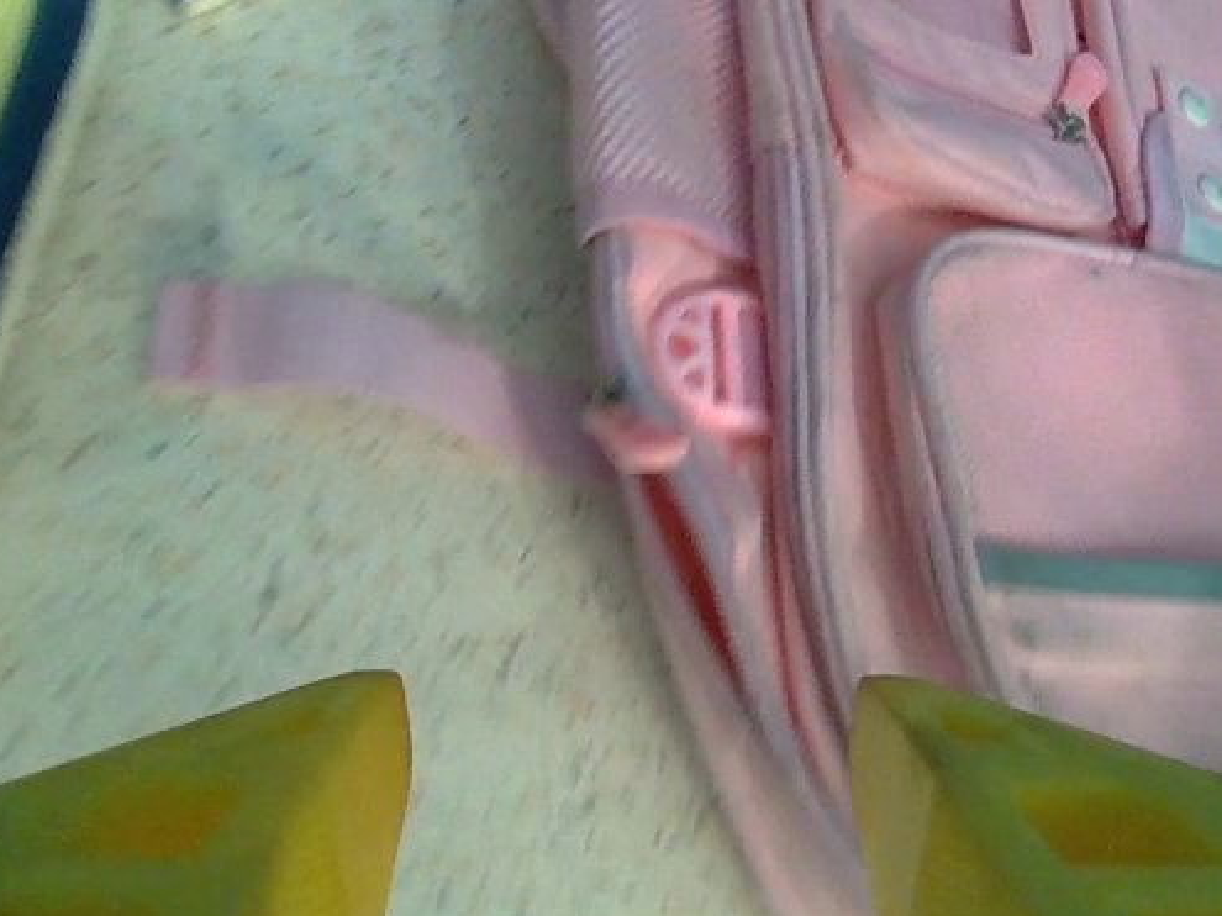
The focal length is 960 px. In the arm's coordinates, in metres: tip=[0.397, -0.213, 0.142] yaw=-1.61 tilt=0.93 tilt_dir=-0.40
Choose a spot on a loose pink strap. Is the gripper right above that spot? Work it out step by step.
Loose pink strap: at (344, 364)
Where the gripper would land: (363, 738)
Offset right in the image ≈ -0.014 m
Offset up in the image ≈ 0.083 m
Image right, in the arm's axes = (cos(yaw), sin(yaw)) = (cos(-1.61), sin(-1.61)) = (-0.039, -0.999)
Image up, in the arm's axes = (-sin(yaw), cos(yaw)) = (0.999, -0.039)
Move = offset right × image right + offset up × image up = -0.014 × (-0.039, -0.999) + 0.083 × (0.999, -0.039) = (0.083, 0.011) m
Goal = tip + move = (0.397, -0.213) + (0.083, 0.011) = (0.480, -0.202) m
Distance to move = √(0.083² + 0.011²) = 0.084 m
Lined up (within 0.02 m)? 0.084 ≥ 0.02, so no
